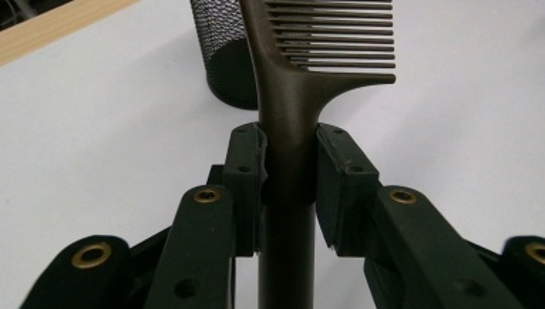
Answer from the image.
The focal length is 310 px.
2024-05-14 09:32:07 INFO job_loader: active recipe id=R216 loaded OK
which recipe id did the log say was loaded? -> The loaded recipe id is R216.
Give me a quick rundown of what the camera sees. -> A dark brown comb is held upright by its handle between two black gripper jaws. Behind it, a black mesh container stands on a white surface, with a light wood-coloured edge in the upper left corner.
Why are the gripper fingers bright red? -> They aren't red; the gripper fingers are black.
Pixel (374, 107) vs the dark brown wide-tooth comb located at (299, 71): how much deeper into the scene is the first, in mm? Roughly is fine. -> From the camera, pixel (374, 107) is more distant than the dark brown wide-tooth comb located at (299, 71) by 133 mm.
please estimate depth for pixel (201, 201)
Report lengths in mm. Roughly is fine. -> The camera sees pixel (201, 201) at a depth of 72 mm.
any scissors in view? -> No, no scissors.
